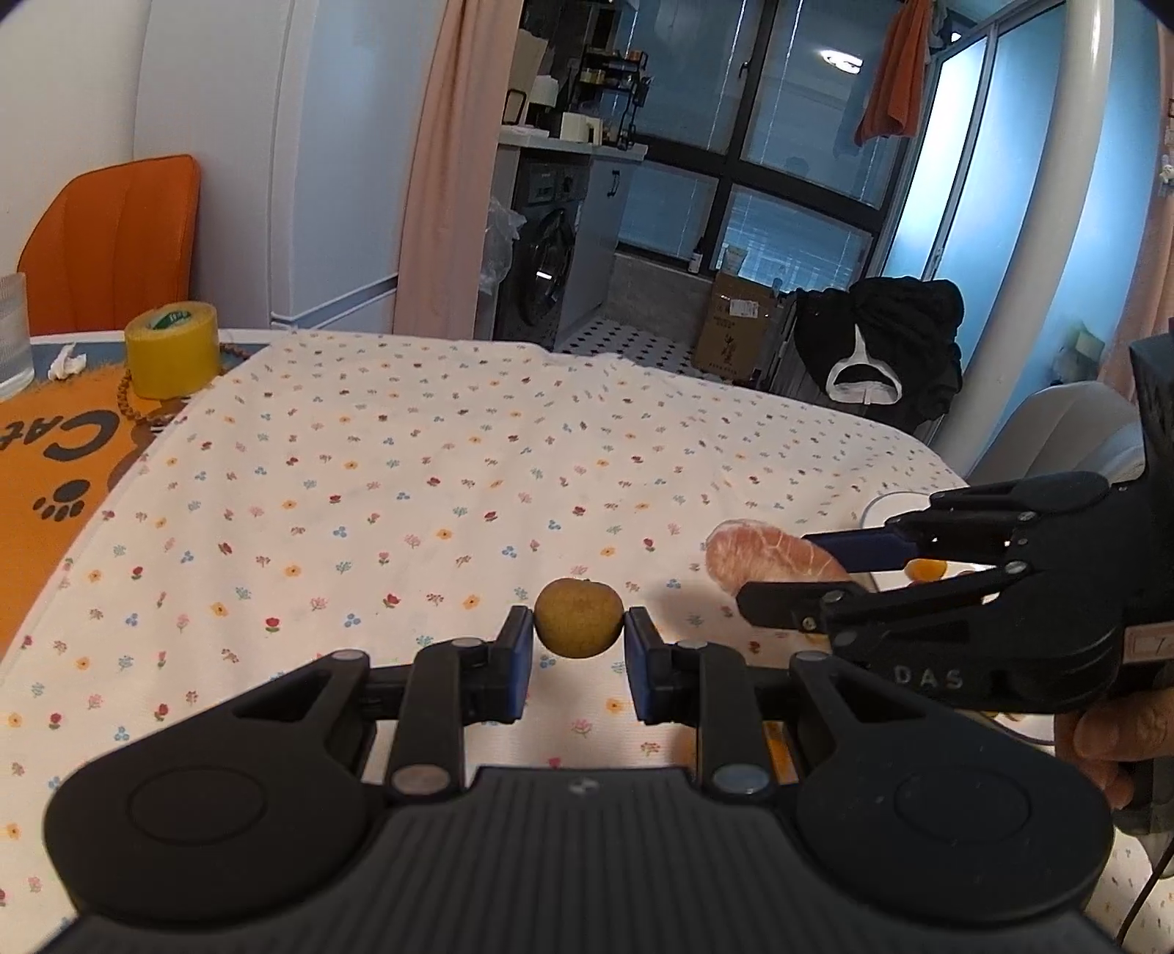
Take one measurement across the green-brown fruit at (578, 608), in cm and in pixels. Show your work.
Physical span ≈ 2.3 cm
Edge pixels: (573, 657), (582, 579)
Span in pixels = √((582 - 573)² + (657 - 579)²) = 79 px
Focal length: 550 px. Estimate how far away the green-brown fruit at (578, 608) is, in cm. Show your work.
Depth = focal length · physical span / span in pixels = 550 · 2.3 / 79 = 16.0 cm
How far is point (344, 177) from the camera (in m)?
0.756
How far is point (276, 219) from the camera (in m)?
0.688
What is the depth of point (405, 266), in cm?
103.4
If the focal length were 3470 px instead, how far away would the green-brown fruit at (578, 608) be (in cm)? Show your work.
Depth = focal length · physical span / span in pixels = 3470 · 2.3 / 79 = 101.0 cm
